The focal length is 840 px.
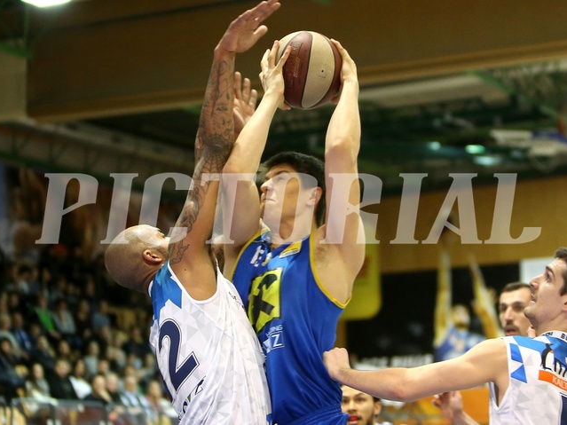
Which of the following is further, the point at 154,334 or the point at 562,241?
the point at 562,241

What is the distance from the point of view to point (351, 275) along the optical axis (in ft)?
13.2

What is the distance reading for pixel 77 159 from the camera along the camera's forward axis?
750 inches

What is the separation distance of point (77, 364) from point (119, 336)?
2.62 meters

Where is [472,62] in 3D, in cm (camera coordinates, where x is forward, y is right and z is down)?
(993, 225, -178)

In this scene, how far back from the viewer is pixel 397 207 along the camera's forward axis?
22255 millimetres

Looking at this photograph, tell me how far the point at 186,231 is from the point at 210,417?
2.77ft

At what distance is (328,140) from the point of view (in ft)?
12.9

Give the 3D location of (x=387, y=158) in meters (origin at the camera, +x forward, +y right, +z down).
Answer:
(20.63, 2.56, -1.34)

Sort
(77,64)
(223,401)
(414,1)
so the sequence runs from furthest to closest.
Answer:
(77,64)
(414,1)
(223,401)

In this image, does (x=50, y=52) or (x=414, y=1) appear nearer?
(x=414, y=1)

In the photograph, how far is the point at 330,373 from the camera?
3.85 metres

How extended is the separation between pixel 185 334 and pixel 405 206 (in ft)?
64.2

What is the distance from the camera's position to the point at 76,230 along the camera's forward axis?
18401 mm

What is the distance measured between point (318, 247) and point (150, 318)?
17.0 m

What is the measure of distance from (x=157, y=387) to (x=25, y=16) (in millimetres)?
7316

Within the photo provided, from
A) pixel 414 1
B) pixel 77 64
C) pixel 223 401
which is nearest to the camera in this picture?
pixel 223 401

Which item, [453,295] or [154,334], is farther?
[453,295]

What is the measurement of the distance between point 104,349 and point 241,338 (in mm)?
13995

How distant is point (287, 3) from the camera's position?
34.7 feet

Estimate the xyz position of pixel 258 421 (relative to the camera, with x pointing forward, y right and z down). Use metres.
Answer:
(3.79, -0.11, 0.95)

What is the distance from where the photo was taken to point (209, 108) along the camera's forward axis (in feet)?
13.1

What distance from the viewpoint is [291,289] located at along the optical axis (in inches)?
158
